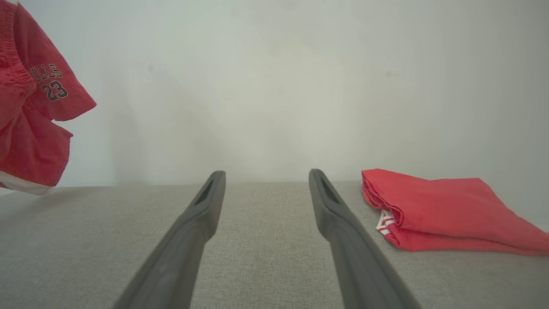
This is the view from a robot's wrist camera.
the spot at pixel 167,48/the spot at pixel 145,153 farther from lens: the spot at pixel 145,153
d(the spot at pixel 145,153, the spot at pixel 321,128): 49.2 centimeters
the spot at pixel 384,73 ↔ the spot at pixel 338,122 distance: 14.7 centimeters
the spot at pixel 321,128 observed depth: 53.4 centimeters
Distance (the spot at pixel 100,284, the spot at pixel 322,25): 57.4 centimeters
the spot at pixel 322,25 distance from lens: 45.3 centimeters
